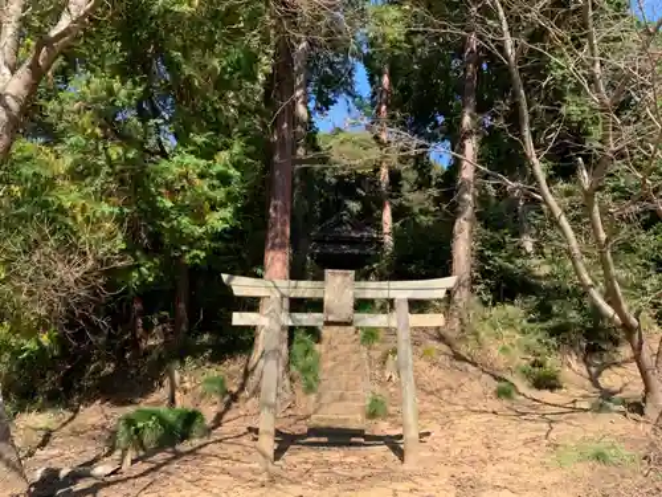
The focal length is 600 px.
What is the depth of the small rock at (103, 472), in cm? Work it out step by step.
Edges: (90, 472), (120, 467)
True size: about 35.1 cm
Size in pixels = sqrt((120 - 90)^2 + (472 - 467)^2) = 30 px
Distance = focal length * true size / size in pixels = 600 * 35.1 / 30 = 702.0 cm
